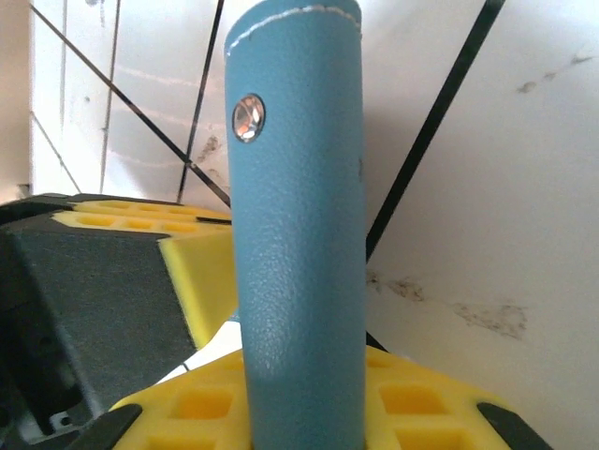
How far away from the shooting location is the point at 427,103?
0.286 ft

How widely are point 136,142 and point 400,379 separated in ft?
0.628

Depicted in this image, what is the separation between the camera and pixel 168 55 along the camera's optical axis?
170mm

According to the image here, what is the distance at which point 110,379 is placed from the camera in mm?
104

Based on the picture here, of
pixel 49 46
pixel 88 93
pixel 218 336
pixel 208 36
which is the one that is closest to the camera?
pixel 208 36

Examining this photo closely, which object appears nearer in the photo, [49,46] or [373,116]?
[373,116]

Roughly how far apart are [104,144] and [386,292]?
8.67 inches

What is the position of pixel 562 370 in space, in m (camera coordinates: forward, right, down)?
(0.074, 0.053, 0.029)

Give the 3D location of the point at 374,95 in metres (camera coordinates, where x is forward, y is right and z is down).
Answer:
(0.097, 0.020, -0.035)

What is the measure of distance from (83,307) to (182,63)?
11.5cm

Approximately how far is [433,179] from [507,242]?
0.022 meters

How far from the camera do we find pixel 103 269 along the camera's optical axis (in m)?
0.097

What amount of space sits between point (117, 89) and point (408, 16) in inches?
7.41

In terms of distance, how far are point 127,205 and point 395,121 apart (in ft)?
0.324

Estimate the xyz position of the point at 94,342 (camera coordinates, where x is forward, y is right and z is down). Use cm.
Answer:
(10.0, -5.6, 3.1)

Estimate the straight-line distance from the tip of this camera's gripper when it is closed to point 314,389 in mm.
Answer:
45

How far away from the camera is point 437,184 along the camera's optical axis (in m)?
0.088

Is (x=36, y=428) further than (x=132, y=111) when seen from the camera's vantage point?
No

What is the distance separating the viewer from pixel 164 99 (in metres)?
0.178

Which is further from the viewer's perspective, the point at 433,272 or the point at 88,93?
the point at 88,93

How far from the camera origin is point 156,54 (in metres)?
0.178

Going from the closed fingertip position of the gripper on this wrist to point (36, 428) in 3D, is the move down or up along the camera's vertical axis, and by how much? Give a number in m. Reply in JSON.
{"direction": "down", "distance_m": 0.021}

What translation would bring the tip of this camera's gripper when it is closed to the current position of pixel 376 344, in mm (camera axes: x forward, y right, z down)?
(13, 20, -1)

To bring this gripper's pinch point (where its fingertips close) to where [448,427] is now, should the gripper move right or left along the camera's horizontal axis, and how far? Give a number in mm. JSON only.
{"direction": "right", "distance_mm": 21}

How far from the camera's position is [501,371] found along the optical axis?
0.271 feet

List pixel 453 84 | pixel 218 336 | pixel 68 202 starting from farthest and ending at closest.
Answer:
pixel 218 336 > pixel 68 202 > pixel 453 84

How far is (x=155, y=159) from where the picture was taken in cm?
19.2
